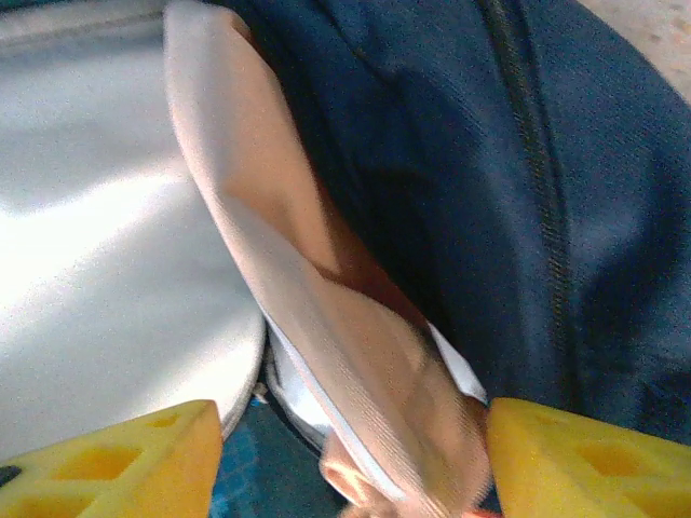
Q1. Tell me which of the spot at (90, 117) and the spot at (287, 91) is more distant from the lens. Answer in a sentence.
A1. Comparing the spot at (90, 117) with the spot at (287, 91), the object at greater depth is the spot at (90, 117).

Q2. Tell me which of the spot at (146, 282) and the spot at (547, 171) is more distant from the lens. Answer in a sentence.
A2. Comparing the spot at (146, 282) with the spot at (547, 171), the object at greater depth is the spot at (146, 282).

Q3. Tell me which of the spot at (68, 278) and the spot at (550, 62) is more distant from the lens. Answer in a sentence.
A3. Comparing the spot at (68, 278) with the spot at (550, 62), the object at greater depth is the spot at (68, 278).

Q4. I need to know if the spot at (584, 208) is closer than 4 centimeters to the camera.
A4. No

